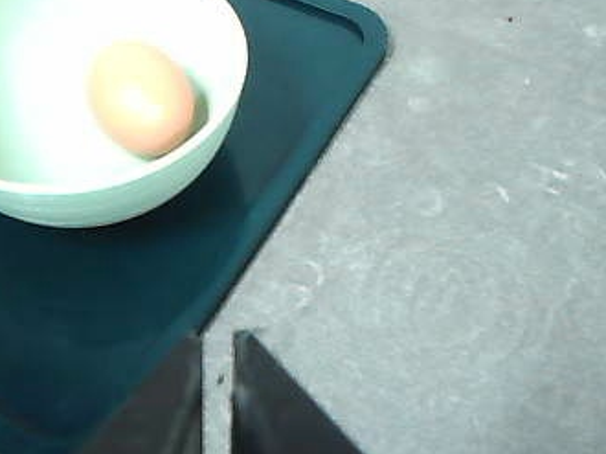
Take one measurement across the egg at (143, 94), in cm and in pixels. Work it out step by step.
Real span ≈ 4.2 cm
Endpoints: (105, 133), (175, 63)
Apparent span = sqrt((175 - 105)^2 + (133 - 63)^2) = 99 px
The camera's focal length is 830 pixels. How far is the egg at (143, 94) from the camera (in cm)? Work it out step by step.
Depth = focal length * real span / apparent span = 830 * 4.2 / 99 = 35.2 cm
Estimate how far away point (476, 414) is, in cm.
29.3
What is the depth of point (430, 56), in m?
0.406
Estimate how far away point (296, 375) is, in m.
0.305
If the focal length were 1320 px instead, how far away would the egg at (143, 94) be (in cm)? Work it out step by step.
Depth = focal length * real span / apparent span = 1320 * 4.2 / 99 = 56.0 cm
